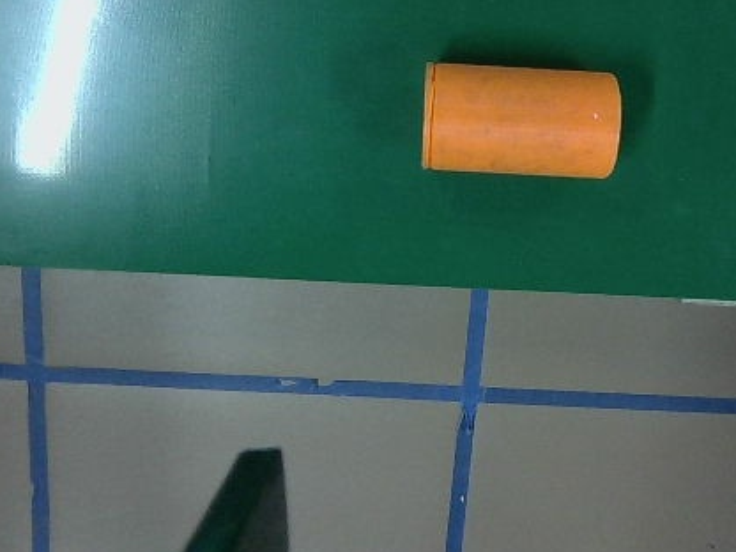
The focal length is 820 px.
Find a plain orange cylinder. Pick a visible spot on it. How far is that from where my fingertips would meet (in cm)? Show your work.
Where the fingertips would meet: at (529, 462), depth ≈ 16.0 cm
Plain orange cylinder: at (510, 121), depth ≈ 33.2 cm
Ahead = object depth - fingertip depth = 33.2 - 16.0 = 17.2 cm
Right of the fingertips ≈ 0.5 cm
Down from the fingertips ≈ -7.6 cm
Straight-line distance = sqrt(ahead^2 + right^2 + down^2) = sqrt(17.2^2 + 0.5^2 + (-7.6)^2) = 18.8 cm
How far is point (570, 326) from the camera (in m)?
0.469
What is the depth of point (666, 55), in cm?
36.8
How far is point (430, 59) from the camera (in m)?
0.364
